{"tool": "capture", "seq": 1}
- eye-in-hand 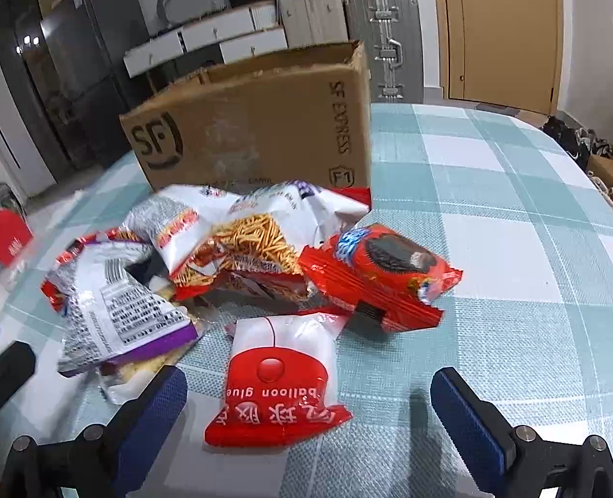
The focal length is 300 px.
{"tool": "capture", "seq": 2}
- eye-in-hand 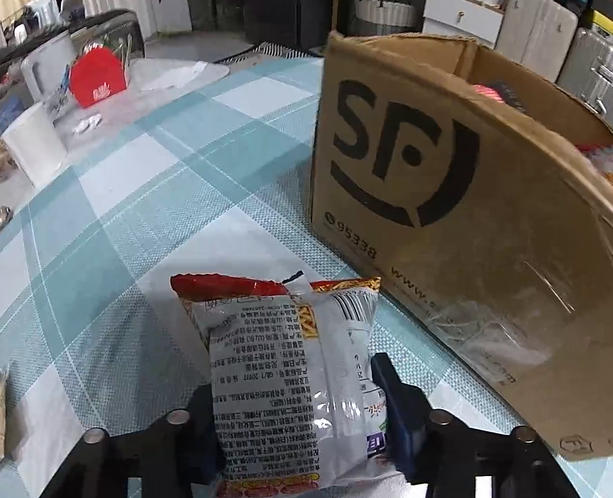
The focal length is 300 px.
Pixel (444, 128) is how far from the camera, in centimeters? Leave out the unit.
8.7

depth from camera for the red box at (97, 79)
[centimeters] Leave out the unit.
51.6

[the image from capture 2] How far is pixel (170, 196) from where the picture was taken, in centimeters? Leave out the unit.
20.0

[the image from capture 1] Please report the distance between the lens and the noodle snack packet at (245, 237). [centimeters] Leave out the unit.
14.8

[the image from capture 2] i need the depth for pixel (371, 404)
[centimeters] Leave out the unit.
8.4

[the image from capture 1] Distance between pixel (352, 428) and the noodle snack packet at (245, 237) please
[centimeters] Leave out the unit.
10.7

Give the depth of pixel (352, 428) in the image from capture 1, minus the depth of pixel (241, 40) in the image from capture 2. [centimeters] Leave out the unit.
-184.4

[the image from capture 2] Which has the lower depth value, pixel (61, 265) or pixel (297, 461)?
pixel (297, 461)

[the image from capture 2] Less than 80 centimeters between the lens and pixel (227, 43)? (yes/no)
no

